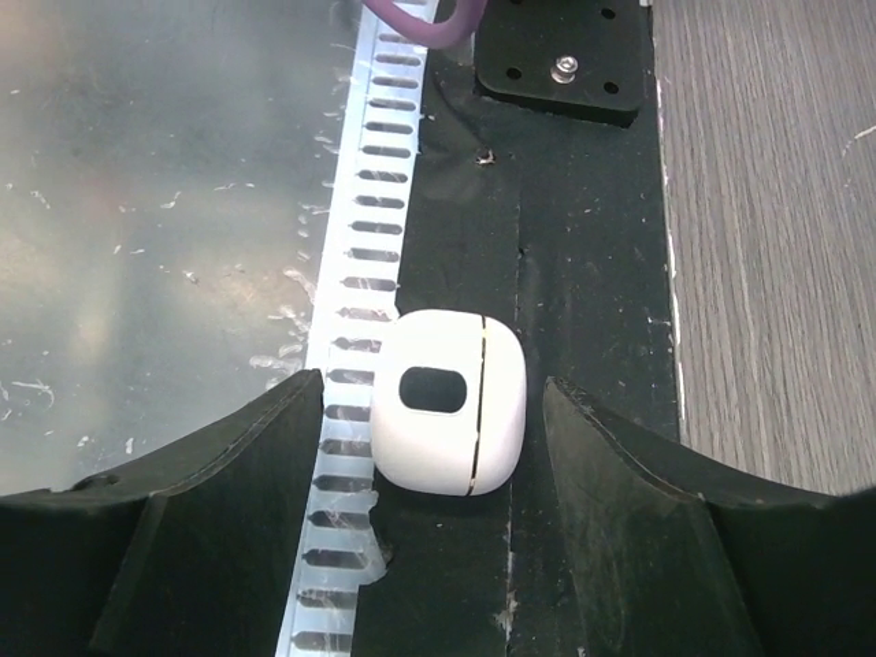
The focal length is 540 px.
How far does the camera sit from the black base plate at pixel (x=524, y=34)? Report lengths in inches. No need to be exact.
9
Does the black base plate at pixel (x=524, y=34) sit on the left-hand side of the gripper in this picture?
No
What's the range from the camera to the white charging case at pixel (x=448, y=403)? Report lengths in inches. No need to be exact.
6
